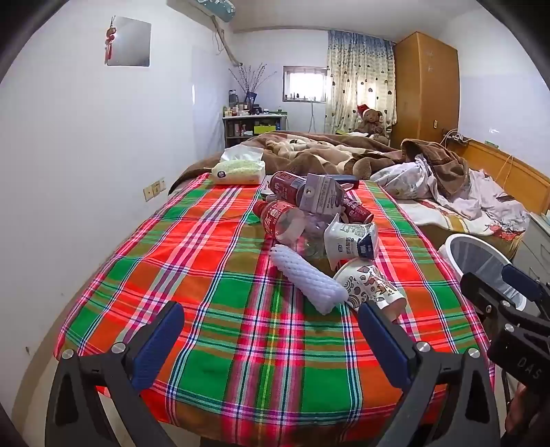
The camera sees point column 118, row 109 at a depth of 31.3 in.
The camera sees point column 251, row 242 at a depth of 13.0 in.
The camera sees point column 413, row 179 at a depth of 28.8 in.
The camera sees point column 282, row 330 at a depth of 7.9 in.
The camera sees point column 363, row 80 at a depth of 75.6 in.
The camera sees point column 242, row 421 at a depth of 4.9 in.
